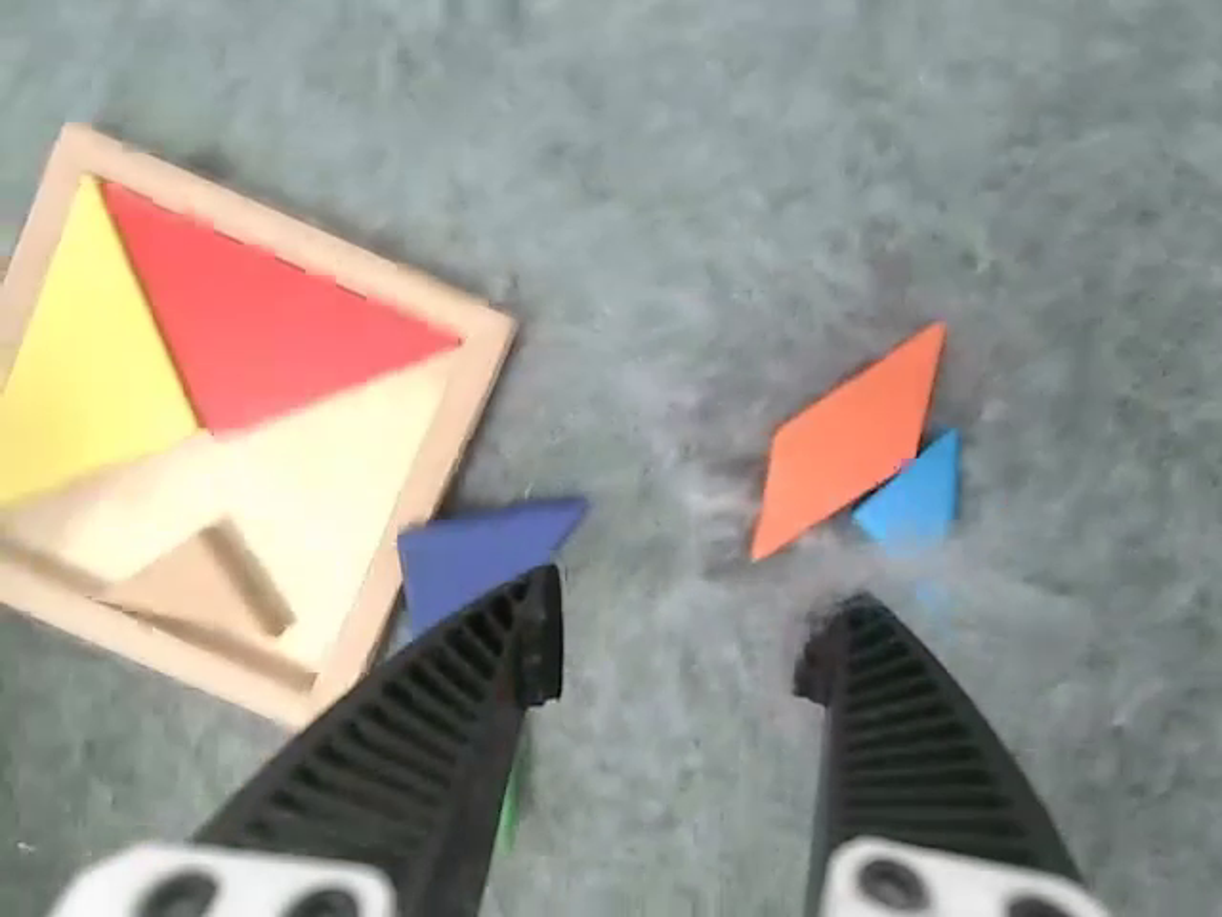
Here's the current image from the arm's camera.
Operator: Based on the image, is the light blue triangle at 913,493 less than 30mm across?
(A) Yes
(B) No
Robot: A
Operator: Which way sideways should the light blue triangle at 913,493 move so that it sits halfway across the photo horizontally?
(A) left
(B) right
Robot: A
